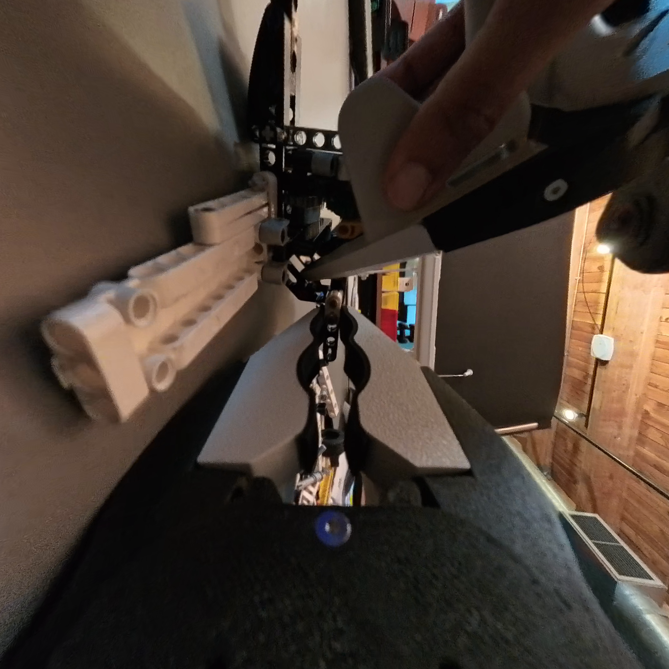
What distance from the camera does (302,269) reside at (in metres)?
0.146

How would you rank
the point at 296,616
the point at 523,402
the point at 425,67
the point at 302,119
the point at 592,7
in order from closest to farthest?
the point at 296,616
the point at 592,7
the point at 425,67
the point at 302,119
the point at 523,402

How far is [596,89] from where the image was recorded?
81 millimetres

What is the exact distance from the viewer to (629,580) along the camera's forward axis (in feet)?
6.887

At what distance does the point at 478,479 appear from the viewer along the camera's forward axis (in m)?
0.062

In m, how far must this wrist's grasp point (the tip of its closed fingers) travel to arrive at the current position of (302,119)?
0.137

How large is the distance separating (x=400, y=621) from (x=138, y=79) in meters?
0.114

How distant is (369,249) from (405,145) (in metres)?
0.038

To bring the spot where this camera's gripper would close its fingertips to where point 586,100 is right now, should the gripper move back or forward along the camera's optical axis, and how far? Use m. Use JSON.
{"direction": "back", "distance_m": 0.070}

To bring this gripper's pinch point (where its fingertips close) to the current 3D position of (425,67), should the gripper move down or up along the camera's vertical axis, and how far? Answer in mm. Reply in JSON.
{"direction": "up", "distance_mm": 91}

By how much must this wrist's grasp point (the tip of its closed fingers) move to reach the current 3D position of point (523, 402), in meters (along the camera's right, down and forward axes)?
(0.360, 0.144, 0.381)

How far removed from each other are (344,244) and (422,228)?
0.129 feet

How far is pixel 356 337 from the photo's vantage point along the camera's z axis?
0.108m

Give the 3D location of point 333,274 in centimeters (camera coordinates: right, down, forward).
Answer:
(0.0, -2.8, 13.2)

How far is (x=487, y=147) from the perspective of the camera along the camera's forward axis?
0.306ft

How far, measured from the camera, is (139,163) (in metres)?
0.064

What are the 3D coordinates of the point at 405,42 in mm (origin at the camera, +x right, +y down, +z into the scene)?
(133, -551, 530)

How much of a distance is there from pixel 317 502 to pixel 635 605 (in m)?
3.359

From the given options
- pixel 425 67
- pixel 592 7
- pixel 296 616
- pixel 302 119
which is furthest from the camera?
pixel 302 119

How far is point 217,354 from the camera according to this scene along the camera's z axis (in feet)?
0.323

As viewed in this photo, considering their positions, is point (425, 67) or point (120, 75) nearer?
point (120, 75)

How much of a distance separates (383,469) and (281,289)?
0.116 m

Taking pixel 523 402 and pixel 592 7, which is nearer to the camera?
pixel 592 7

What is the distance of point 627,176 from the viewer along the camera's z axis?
7.8cm

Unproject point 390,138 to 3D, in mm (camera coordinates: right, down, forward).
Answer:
(19, -66, 94)

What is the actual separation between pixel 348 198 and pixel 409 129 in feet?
0.122

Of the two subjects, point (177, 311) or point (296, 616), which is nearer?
point (296, 616)
